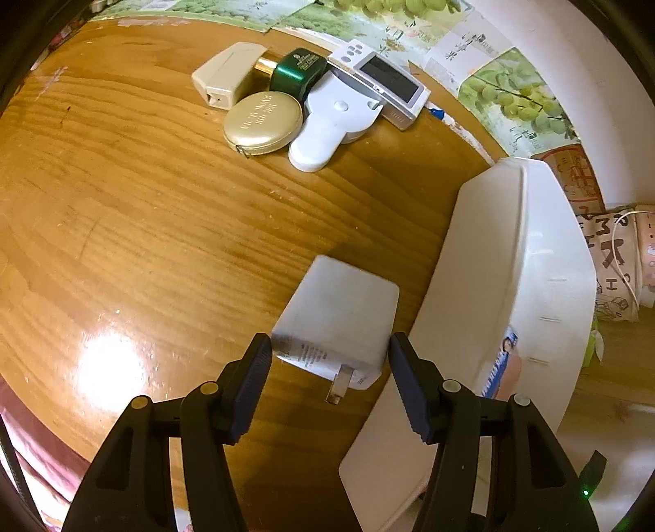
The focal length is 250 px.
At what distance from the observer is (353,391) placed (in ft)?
0.577

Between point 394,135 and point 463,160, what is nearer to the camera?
point 394,135

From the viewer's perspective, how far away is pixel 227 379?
8.0cm

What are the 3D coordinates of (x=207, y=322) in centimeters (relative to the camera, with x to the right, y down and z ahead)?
(-7.8, 3.1, 14.6)

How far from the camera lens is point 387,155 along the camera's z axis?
0.187m

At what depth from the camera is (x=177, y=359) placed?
139 millimetres

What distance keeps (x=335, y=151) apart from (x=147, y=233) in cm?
13.8

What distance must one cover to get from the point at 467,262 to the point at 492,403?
113 mm

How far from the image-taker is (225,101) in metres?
0.136

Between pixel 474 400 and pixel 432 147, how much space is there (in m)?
0.218

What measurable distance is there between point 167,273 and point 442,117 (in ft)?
0.922

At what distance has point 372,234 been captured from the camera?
0.181 meters

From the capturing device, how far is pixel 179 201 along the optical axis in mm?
141

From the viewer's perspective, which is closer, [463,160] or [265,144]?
[265,144]

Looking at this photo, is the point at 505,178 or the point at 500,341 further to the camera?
the point at 505,178

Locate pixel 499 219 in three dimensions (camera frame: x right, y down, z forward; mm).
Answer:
(116, -37, 139)

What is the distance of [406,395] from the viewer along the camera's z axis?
0.287 ft

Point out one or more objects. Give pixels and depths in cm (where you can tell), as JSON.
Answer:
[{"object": "wooden table", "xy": [143, 213], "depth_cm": 13.2}, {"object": "white bin", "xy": [528, 262]}, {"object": "white charger", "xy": [339, 315], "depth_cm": 11.8}]
